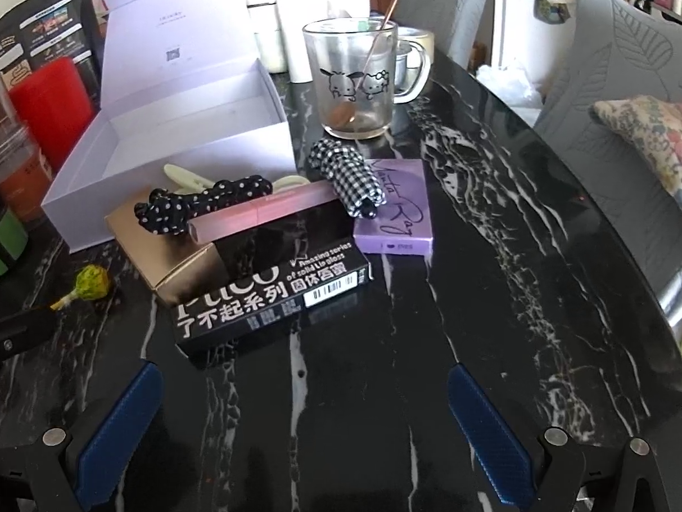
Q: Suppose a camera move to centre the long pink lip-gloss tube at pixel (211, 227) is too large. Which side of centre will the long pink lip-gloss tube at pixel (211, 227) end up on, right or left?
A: right
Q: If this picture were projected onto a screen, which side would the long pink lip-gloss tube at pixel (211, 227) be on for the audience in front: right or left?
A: left
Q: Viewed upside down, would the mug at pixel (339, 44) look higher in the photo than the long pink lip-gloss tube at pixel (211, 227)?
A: no
